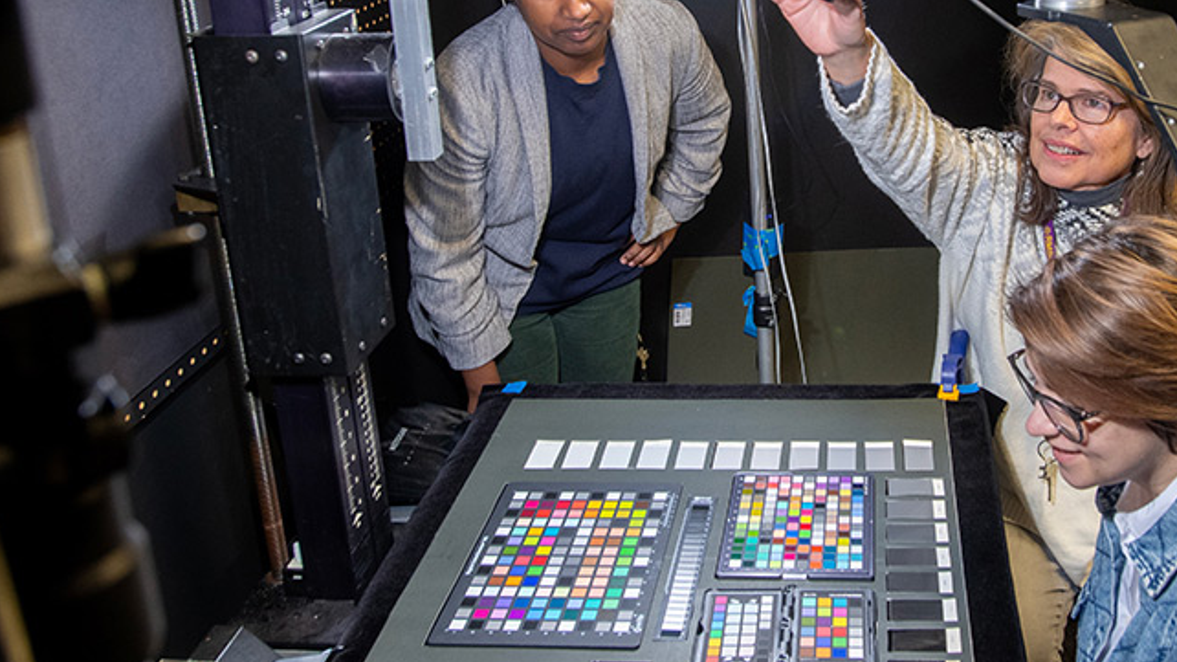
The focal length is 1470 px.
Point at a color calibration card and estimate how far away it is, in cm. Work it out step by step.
Location: (560, 571)
Edges: (428, 633), (666, 523)
Apparent size = √((666 - 428)² + (633 - 523)²) = 262 px
Real size ≈ 25.9 cm
Distance from the camera = focal length · real size / apparent size = 1470 · 25.9 / 262 = 145.3 cm
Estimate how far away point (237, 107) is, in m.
1.488
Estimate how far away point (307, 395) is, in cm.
160.1
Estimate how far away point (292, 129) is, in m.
1.489
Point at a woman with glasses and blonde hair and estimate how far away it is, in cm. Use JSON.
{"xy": [996, 231], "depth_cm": 199.0}
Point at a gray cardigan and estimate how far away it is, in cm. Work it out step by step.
Location: (514, 162)
Edges: (411, 301), (695, 28)
Apparent size = √((695 - 411)² + (301 - 28)²) = 394 px
Real size ≈ 60.9 cm
Distance from the camera = focal length · real size / apparent size = 1470 · 60.9 / 394 = 227.2 cm
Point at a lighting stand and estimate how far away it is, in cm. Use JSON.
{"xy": [756, 109], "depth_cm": 225.7}
